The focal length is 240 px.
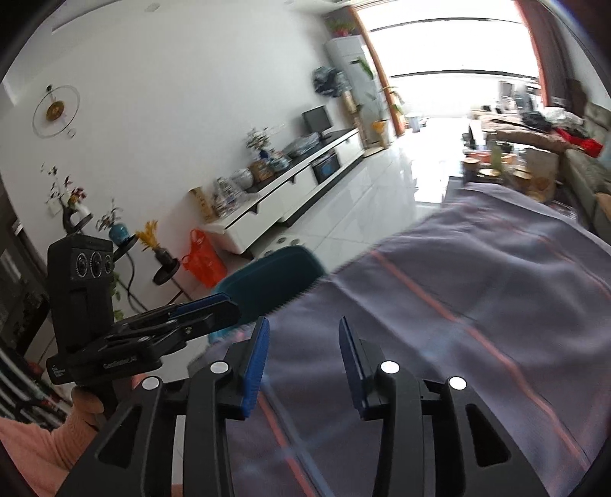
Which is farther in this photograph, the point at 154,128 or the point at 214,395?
the point at 154,128

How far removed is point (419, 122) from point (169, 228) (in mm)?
3594

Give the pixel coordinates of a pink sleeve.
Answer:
(34, 451)

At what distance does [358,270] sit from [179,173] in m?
1.66

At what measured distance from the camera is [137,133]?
1.14 m

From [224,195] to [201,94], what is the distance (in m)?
0.90

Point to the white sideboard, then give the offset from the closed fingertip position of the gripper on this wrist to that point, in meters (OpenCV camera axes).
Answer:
(267, 214), offset (-0.252, -0.389, 1.548)

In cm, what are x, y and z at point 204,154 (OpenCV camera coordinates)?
(-73.9, -82.5, 154.0)

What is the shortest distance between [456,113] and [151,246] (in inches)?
179.48

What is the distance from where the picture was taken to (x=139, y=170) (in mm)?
1219

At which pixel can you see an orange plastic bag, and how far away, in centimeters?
[202, 260], 146.0 centimeters

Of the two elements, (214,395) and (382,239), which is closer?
(214,395)

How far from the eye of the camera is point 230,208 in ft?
5.28

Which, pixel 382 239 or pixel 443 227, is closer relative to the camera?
pixel 443 227

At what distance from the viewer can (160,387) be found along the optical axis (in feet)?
0.20

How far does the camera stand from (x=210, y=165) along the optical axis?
1.59 meters

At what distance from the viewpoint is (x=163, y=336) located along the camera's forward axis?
124 millimetres

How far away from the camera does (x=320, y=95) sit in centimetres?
228.1

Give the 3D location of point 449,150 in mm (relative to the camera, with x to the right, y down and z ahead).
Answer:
(1639, -1248, 2019)

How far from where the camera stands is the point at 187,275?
1.55 metres
